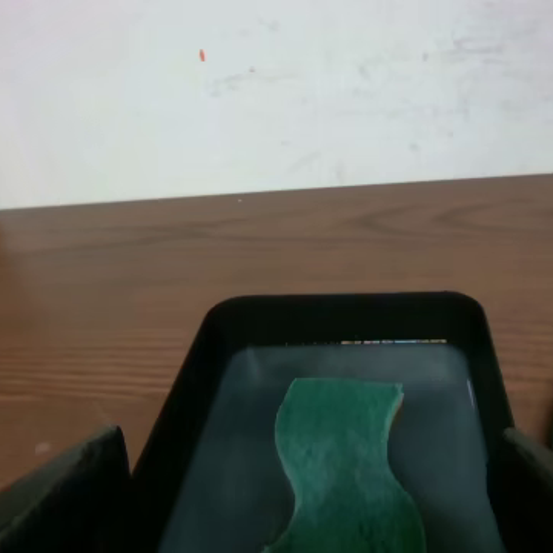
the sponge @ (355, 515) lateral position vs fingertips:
22 millimetres right
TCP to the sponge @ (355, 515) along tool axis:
81 millimetres
